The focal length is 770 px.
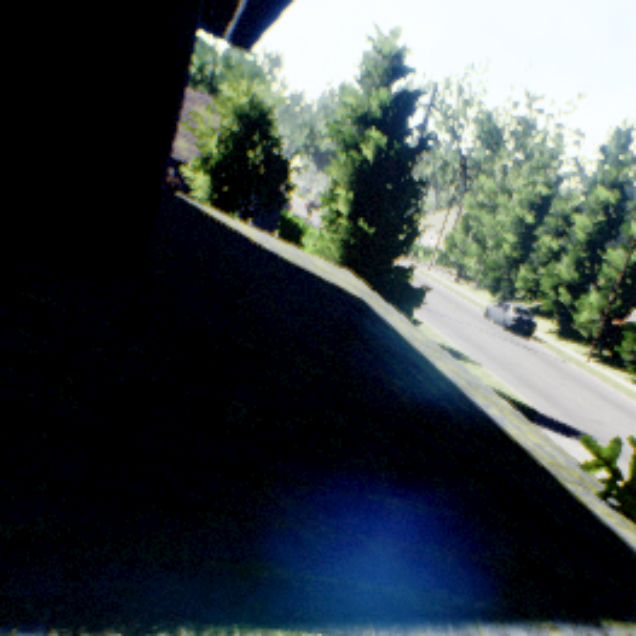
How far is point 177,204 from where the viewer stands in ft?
45.3

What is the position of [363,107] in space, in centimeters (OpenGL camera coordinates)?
(174, 669, -2689)

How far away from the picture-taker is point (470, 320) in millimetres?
47688

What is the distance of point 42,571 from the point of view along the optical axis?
3.05 m

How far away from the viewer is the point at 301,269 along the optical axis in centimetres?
1425

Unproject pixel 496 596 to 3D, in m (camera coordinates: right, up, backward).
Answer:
(0.92, -1.43, -3.72)

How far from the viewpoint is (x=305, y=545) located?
367cm

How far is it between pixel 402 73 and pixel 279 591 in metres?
26.0

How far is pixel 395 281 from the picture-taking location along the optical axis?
27673mm

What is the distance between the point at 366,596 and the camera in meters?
3.44

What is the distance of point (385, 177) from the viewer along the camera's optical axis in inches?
1086

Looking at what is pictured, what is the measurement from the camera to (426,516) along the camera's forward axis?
422 cm

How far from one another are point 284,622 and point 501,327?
46.8m

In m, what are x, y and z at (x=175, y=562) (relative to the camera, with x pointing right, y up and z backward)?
(-0.60, -1.06, -3.31)

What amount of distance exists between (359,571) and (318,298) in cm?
760
